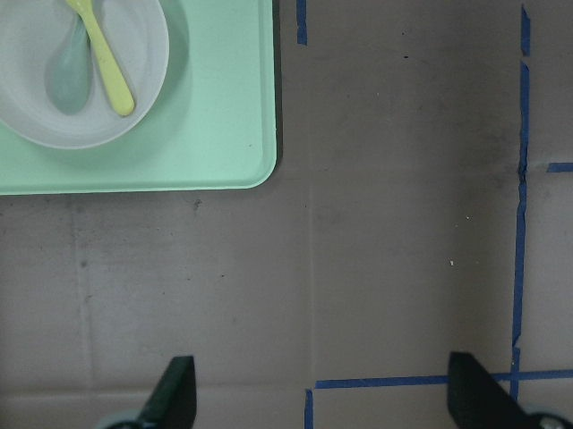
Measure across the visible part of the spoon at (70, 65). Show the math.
True size ≈ 4.4 cm
Endpoints: (47, 65), (90, 65)
Size in the image = 90 − 47 = 43 px
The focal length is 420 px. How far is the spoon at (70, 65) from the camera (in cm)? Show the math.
Distance = focal length × true size ÷ size in the image = 420 × 4.4 ÷ 43 = 43.0 cm
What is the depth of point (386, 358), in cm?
46.9
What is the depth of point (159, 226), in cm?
44.8
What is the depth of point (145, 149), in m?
0.438
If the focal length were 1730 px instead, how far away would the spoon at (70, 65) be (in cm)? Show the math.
Distance = focal length × true size ÷ size in the image = 1730 × 4.4 ÷ 43 = 177.0 cm
